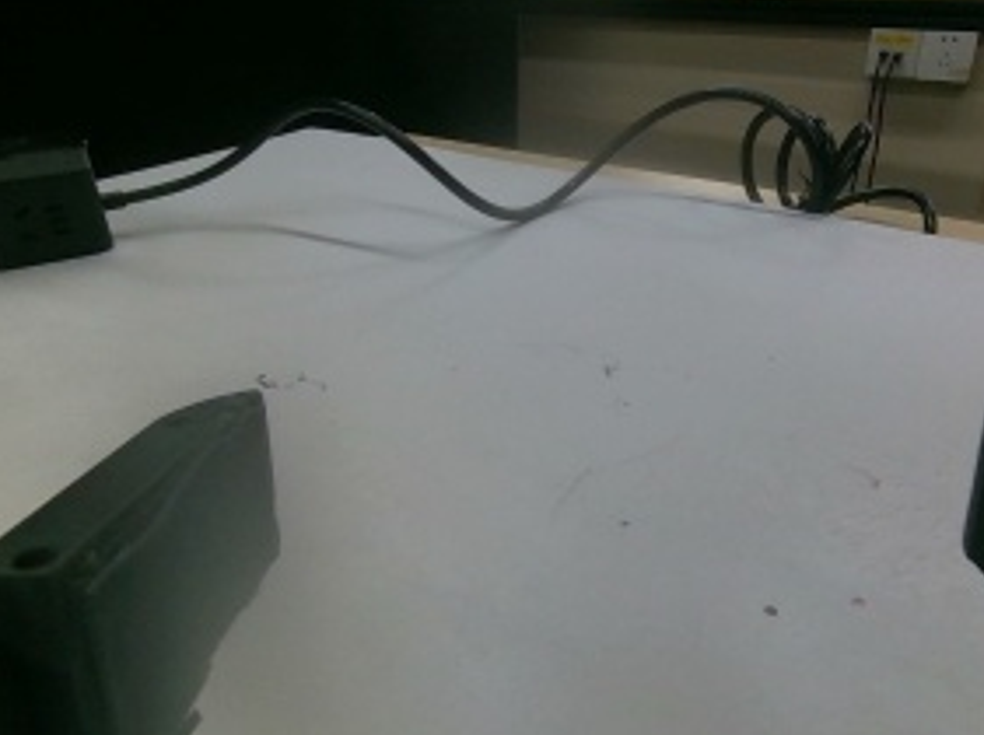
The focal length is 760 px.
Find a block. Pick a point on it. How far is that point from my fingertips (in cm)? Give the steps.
Where the fingertips would meet: pixel (612, 414), depth ~ 11.2 cm
Block: pixel (29, 204), depth ~ 38.5 cm
Ahead = object depth - fingertip depth = 38.5 - 11.2 = 27.3 cm
Right of the fingertips ~ -27.5 cm
Down from the fingertips ~ -9.1 cm
Straight-line distance = sqrt(ahead**2 + right**2 + down**2) = sqrt(27.3**2 + (-27.5)**2 + (-9.1)**2) = 39.8 cm
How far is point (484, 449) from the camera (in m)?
0.245
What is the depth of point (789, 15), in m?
1.409
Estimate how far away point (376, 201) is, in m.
0.487
